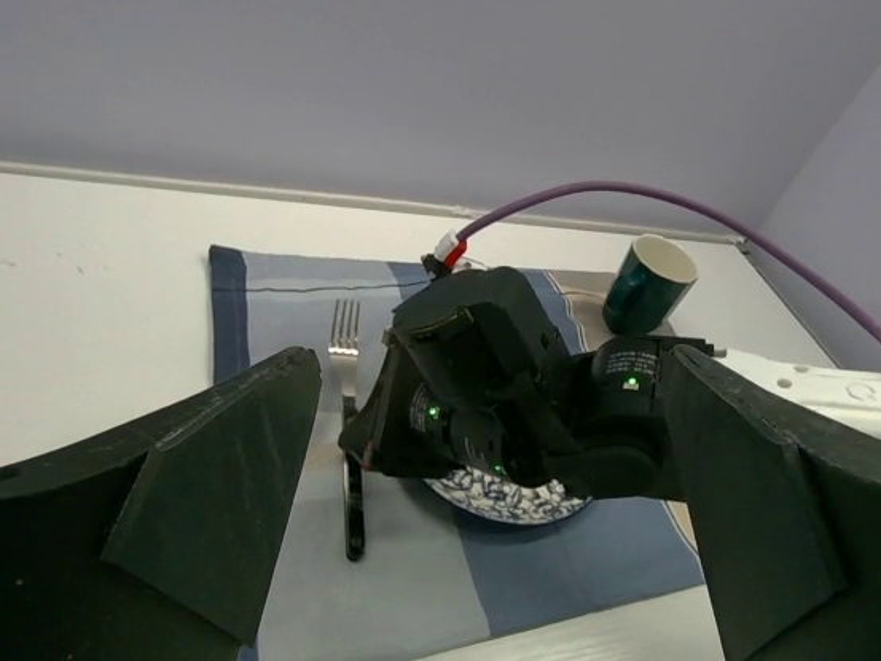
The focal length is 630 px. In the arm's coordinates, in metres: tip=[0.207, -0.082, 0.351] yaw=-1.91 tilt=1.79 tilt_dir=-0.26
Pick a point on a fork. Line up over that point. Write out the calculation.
Fork: at (354, 521)
Where the gripper would land: below the image
Gap right in the image ≈ -0.002 m
Gap up in the image ≈ 0.148 m
Image right, in the arm's axes = (cos(yaw), sin(yaw)) = (cos(-1.91), sin(-1.91)) = (-0.333, -0.943)
Image up, in the arm's axes = (-sin(yaw), cos(yaw)) = (0.943, -0.333)
Move = gap right × image right + gap up × image up = -0.002 × (-0.333, -0.943) + 0.148 × (0.943, -0.333) = (0.140, -0.047) m
Goal = tip + move = (0.207, -0.082) + (0.140, -0.047) = (0.347, -0.129) m
Length of the move = √(0.140² + (-0.047)²) = 0.148 m
Lined up already (within 0.02 m)? 0.148 ≥ 0.02, so no
